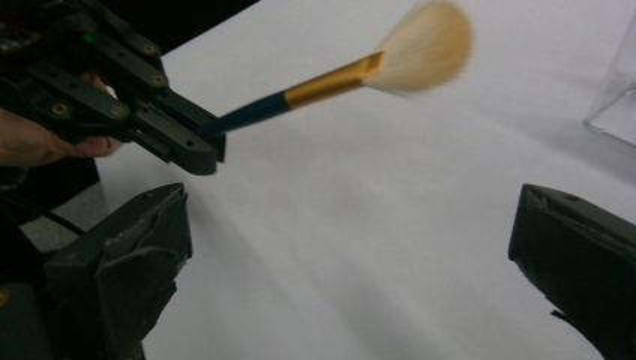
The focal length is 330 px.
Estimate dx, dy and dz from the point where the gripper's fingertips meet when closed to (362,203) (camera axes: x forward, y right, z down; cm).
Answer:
(11.1, 2.2, 1.0)

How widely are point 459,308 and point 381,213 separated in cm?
7.1

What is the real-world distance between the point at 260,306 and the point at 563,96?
25.2 cm

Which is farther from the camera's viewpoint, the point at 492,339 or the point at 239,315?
the point at 239,315

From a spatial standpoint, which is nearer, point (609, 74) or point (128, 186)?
point (609, 74)

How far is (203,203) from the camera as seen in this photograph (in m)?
0.263

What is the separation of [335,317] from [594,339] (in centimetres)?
13.4

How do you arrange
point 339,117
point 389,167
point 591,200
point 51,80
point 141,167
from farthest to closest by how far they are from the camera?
point 141,167, point 339,117, point 389,167, point 591,200, point 51,80

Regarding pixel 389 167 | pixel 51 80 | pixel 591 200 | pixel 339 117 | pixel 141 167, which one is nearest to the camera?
pixel 51 80

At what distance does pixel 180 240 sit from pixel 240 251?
0.150 m

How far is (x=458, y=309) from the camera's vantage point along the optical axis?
6.60 inches

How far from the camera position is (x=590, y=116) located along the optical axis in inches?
8.23

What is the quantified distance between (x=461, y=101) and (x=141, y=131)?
0.223 m

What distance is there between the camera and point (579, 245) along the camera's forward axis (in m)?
0.066

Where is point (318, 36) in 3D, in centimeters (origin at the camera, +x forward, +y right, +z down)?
(37.3, 0.2, -16.4)

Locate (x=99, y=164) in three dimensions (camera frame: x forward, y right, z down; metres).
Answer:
(0.328, -0.220, -0.016)

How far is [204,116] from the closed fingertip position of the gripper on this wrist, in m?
0.086

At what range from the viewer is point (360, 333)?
0.174 m

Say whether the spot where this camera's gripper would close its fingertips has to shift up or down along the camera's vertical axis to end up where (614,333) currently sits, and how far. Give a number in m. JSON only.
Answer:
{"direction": "down", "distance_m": 0.023}

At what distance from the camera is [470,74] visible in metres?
0.269

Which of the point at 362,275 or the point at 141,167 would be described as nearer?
the point at 362,275

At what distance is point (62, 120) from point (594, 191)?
27.4cm

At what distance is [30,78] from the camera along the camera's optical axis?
0.145 metres

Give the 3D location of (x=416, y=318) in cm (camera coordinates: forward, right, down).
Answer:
(17.0, 5.2, 7.3)

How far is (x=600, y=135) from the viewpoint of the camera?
0.666 ft

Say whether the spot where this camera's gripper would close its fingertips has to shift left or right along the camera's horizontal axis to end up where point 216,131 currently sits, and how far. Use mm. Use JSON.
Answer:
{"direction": "left", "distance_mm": 52}

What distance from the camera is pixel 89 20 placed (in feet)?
0.539
